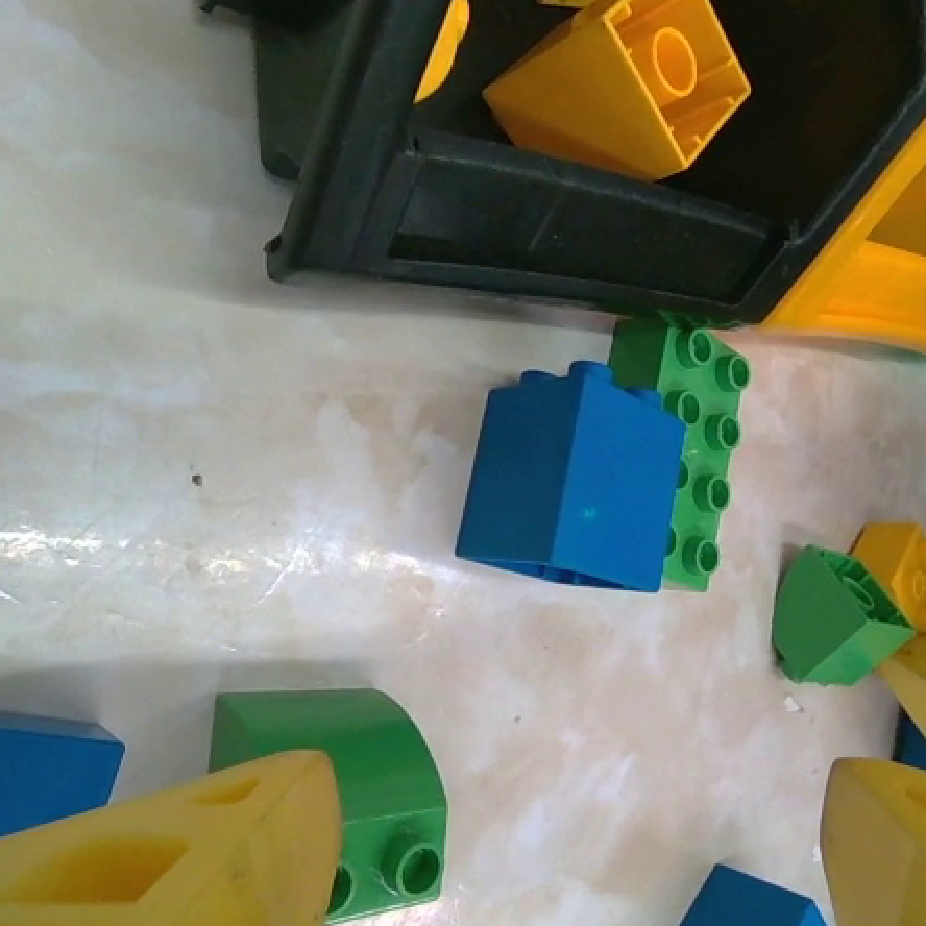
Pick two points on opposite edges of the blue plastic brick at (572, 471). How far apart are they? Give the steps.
Actual size ≈ 4.4 cm
Endpoints: (475, 452), (673, 491)
Size in pixels = √((673 − 475)² + (491 − 452)²) = 202 px
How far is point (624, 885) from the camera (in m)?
0.211
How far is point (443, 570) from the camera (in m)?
0.175
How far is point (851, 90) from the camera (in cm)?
17.2
